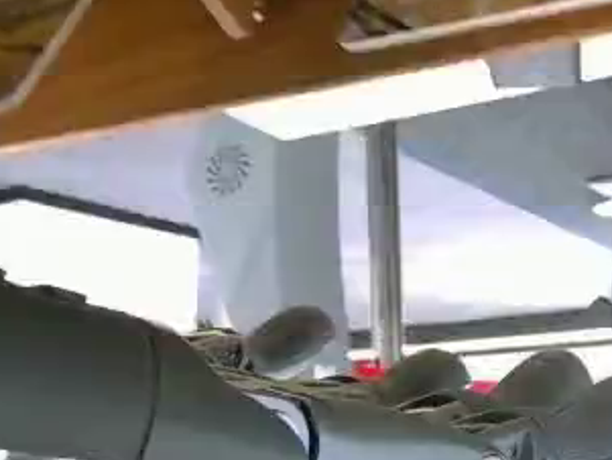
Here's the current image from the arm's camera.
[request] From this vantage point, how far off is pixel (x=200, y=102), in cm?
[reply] 17.8
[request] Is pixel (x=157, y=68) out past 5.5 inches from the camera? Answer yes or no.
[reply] Yes.
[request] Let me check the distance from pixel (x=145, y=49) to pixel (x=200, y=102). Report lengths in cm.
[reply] 2.2
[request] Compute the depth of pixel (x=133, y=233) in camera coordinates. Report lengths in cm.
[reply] 400.5
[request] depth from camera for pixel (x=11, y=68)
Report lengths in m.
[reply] 0.156
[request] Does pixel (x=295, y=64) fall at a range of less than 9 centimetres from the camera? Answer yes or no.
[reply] No.
